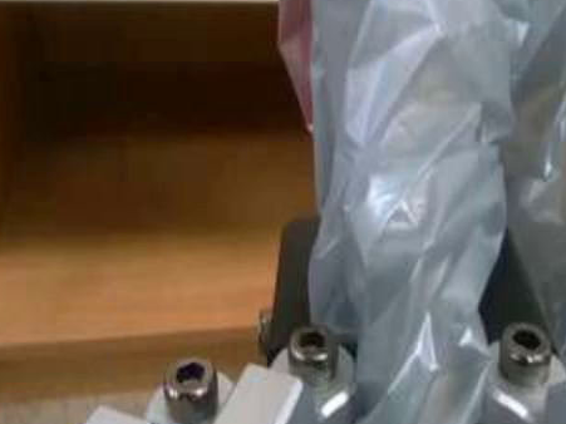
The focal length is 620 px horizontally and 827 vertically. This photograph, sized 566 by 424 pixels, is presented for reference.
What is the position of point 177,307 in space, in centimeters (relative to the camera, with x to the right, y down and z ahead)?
(-8.2, 5.6, 49.3)

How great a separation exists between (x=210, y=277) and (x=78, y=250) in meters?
0.11

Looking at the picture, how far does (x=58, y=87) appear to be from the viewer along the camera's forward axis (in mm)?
652

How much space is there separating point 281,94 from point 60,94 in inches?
9.02

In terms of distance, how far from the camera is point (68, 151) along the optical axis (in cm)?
59.3

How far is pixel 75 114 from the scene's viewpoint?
62.8 centimetres

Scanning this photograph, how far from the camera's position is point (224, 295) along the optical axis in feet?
1.65

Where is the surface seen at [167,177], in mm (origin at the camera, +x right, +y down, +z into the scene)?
(-107, -25, 582)

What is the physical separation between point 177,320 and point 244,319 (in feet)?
0.17

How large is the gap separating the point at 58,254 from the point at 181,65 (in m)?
0.24

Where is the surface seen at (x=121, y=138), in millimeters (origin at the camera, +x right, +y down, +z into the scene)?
(-157, -54, 611)

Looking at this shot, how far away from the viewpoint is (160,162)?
59.3 cm

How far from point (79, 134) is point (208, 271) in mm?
188

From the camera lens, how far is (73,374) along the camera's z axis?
0.50m

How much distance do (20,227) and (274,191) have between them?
21.9 cm

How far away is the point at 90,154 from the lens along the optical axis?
593mm

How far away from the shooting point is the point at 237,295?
50.4 centimetres

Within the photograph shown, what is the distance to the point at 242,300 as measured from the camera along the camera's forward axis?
0.50m
